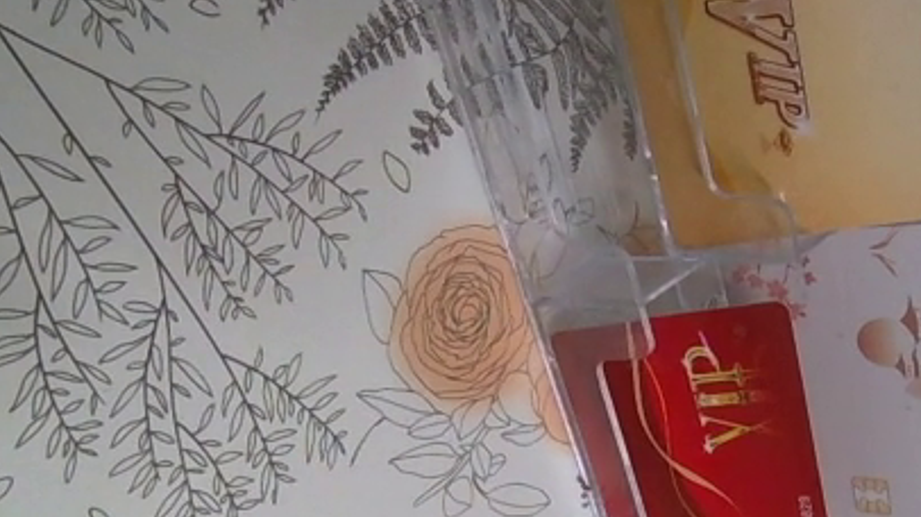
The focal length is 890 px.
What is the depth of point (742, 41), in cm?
16.9
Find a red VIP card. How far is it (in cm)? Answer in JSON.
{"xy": [706, 411], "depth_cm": 20.5}
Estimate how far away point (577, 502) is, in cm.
22.7
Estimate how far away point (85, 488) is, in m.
0.148
